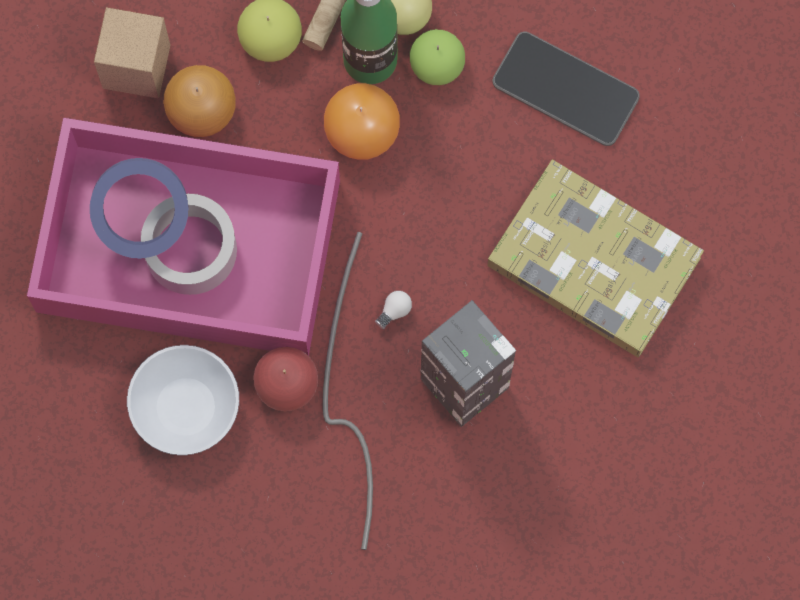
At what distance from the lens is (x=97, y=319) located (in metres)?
2.999

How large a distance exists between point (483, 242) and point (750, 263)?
0.292 metres

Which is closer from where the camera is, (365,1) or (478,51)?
(365,1)

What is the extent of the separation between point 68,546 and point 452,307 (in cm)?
48.6

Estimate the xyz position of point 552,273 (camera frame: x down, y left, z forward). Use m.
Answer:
(-0.029, -0.164, 2.993)

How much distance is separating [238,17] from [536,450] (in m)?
0.588

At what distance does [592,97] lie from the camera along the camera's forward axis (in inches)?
120.69

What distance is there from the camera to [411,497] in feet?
9.741

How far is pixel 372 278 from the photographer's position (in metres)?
3.026

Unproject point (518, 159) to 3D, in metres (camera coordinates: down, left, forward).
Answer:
(-0.154, -0.130, 3.057)

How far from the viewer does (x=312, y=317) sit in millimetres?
2968

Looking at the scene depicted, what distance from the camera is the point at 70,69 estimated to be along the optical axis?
10.110 ft

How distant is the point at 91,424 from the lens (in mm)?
2988

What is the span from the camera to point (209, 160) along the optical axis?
302.2 centimetres

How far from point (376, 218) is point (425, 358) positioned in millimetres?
231
